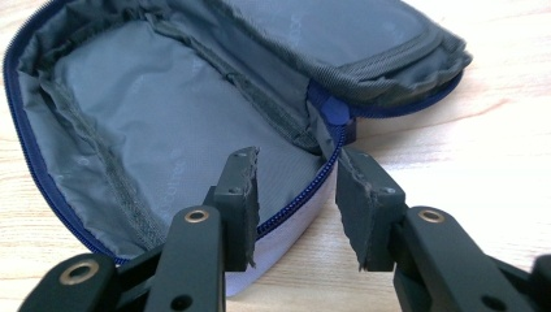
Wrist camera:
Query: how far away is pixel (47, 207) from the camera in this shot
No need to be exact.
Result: 18 centimeters
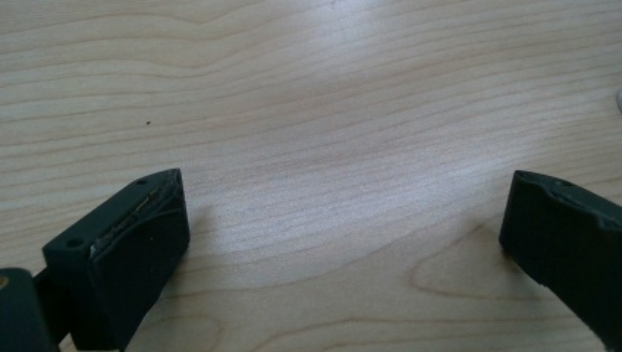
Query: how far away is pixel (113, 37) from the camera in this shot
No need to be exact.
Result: 13 centimeters
